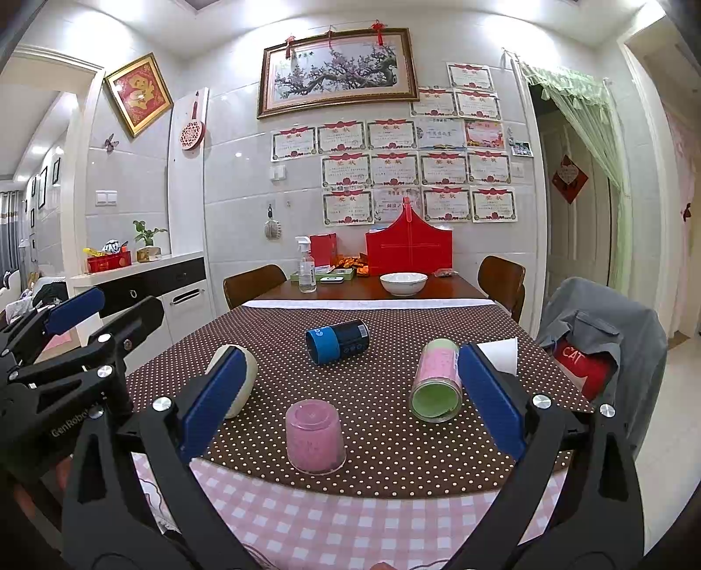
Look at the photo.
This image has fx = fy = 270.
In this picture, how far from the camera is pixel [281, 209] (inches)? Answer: 60.0 inches or so.
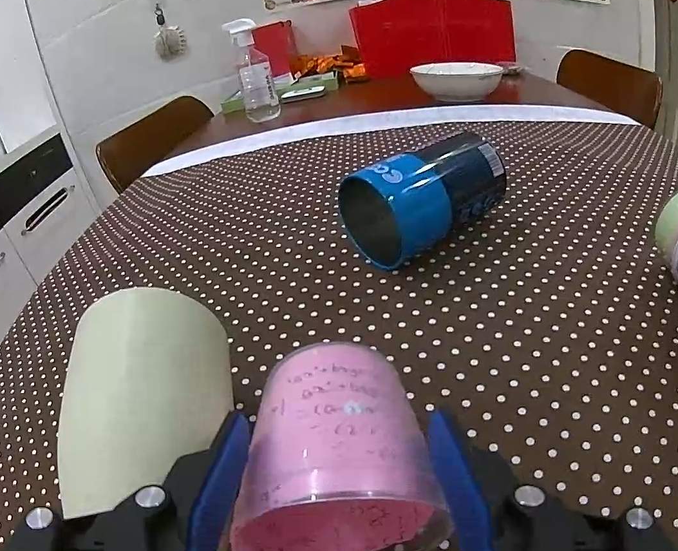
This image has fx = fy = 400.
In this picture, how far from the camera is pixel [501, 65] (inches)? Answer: 34.7 inches or so.
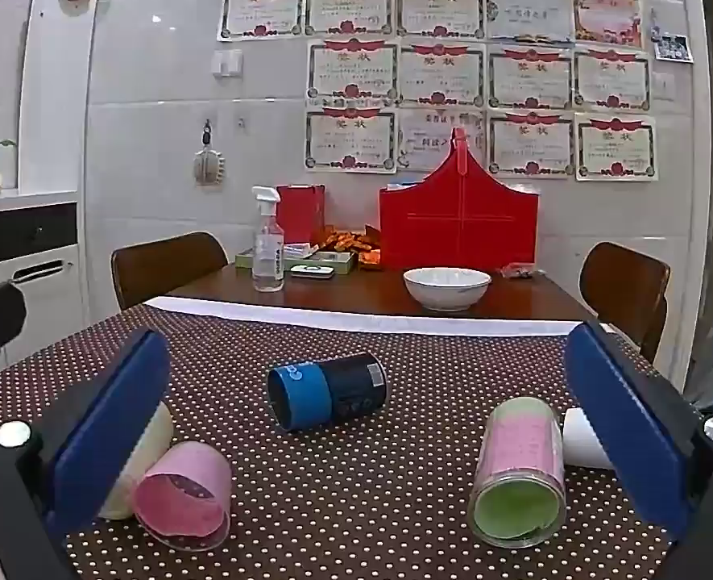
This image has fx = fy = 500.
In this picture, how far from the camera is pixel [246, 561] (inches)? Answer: 12.0 inches or so.
